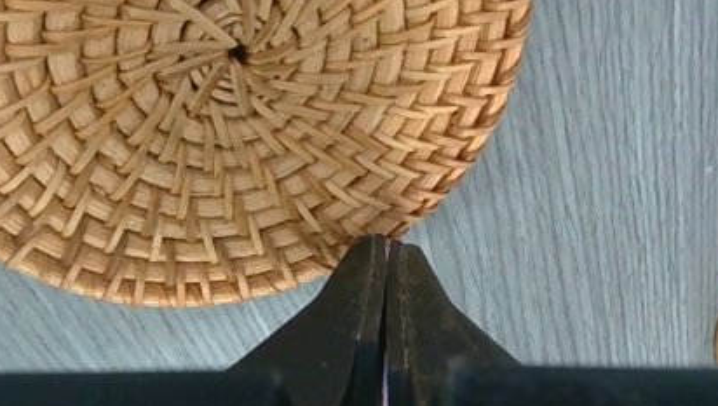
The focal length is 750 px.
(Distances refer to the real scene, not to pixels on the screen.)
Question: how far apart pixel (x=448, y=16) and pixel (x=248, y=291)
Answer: ~2.5 inches

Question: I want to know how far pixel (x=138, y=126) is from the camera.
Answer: ~4.8 inches

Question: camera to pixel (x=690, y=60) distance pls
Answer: ~6.4 inches

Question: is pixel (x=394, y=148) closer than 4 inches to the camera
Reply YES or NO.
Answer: NO

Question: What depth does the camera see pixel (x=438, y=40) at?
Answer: ~5.0 inches

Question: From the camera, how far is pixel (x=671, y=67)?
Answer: ~6.3 inches

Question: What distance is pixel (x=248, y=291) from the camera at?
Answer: ~5.7 inches

